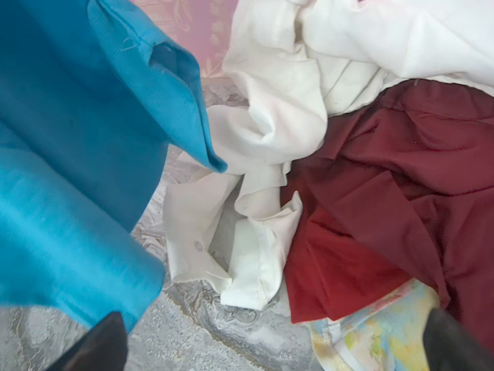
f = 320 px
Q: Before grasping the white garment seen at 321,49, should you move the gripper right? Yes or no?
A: Yes
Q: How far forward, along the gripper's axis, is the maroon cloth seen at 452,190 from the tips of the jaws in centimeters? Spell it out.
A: Fifteen centimetres
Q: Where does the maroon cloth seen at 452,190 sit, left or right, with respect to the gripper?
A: Right
